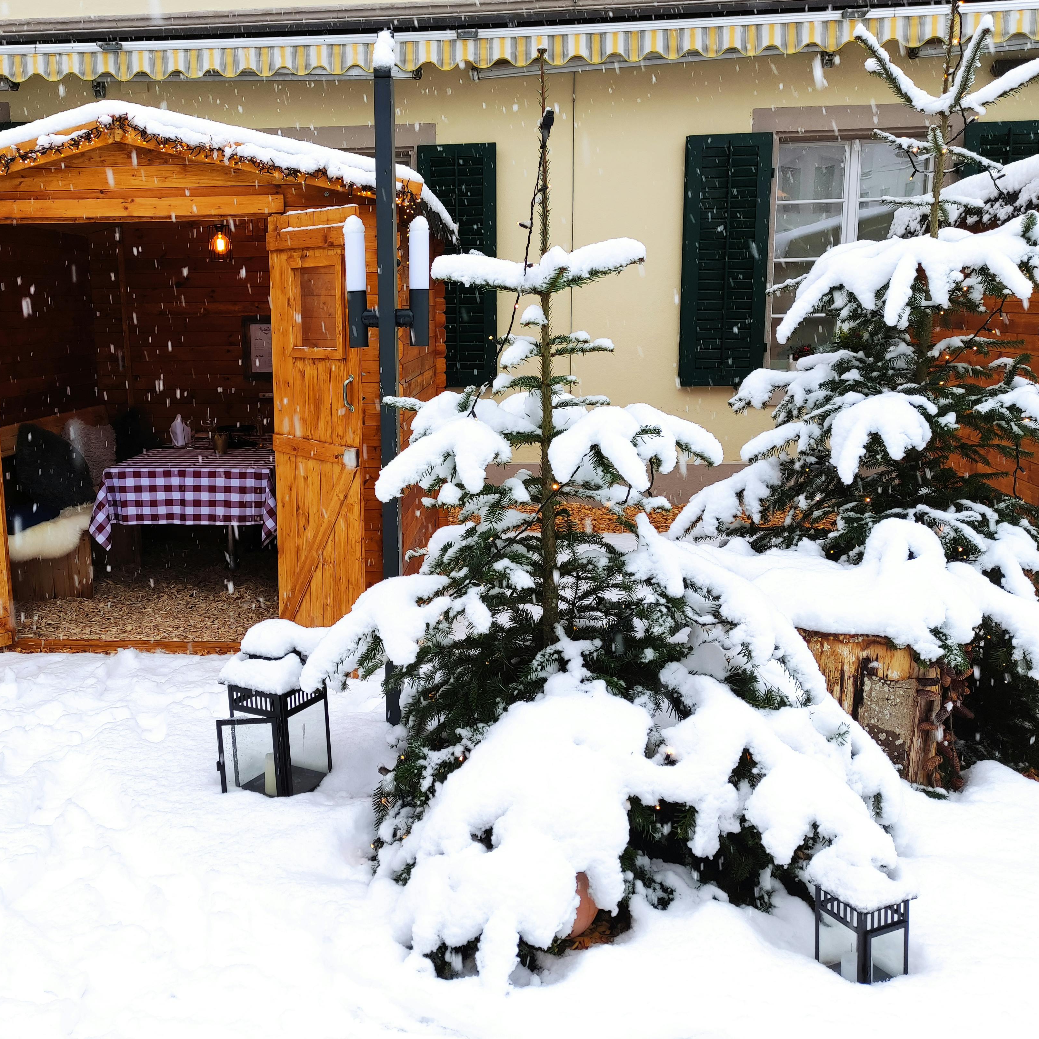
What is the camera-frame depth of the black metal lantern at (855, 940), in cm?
270.9
